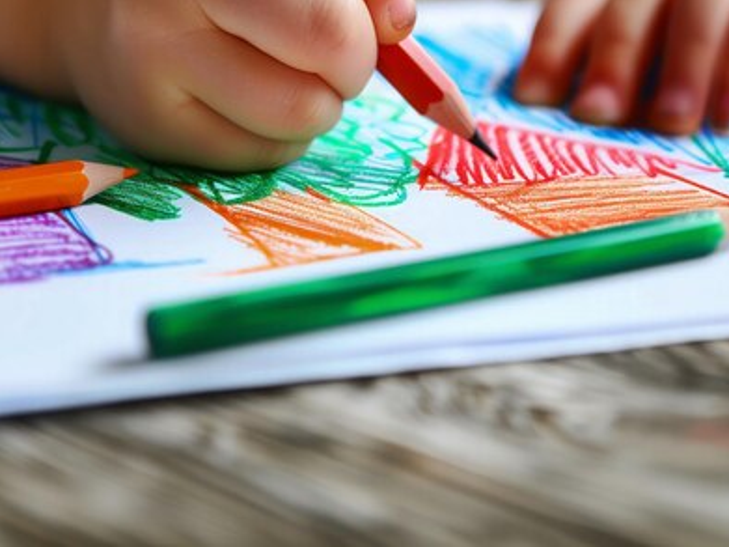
<question>Looking at this photo, would you say the green marker @ (437,282) is nearer to the camera than the red colored pencil @ (429,90)?</question>
<answer>yes</answer>
<question>What's the depth of the surface at (217,379) in this frame? Tell me briefly.</question>
<answer>Maybe 308 mm.</answer>
<question>Range to the surface at (4,68)? Answer in a sentence.</question>
<answer>The depth is 456 mm.</answer>
